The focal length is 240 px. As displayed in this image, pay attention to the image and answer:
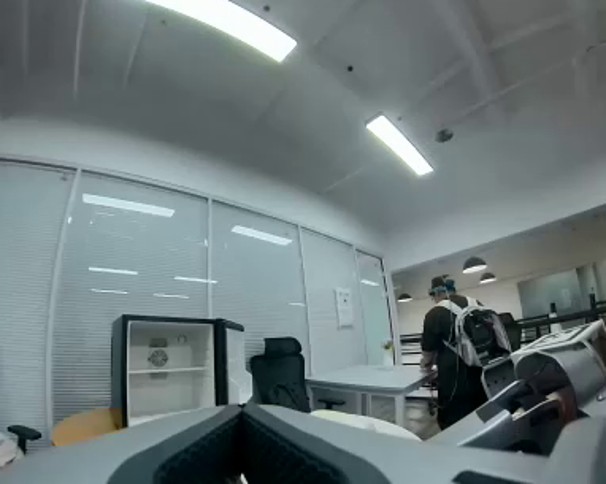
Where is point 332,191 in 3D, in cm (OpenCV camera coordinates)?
(43.9, -75.0, 366.7)

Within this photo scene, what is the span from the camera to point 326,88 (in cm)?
257.2

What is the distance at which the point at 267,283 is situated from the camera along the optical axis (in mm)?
2096

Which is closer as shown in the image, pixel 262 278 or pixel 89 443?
pixel 89 443

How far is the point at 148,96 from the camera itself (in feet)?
6.378

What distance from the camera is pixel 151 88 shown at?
197.6cm

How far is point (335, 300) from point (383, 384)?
1284 mm

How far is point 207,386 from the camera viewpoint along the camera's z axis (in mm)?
842

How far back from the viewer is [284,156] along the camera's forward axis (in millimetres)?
3095

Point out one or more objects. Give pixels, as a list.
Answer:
- backpack (456, 346)

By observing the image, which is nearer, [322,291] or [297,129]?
[322,291]

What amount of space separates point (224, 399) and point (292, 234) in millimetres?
1961

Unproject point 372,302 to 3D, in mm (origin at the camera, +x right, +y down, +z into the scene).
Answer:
(1016, 839, 3440)

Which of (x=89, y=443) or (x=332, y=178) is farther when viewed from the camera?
(x=332, y=178)

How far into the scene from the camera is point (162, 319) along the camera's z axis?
76.2 cm

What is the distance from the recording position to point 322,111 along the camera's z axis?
112.31 inches

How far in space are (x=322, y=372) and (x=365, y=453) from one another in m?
2.489

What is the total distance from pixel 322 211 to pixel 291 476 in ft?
10.611
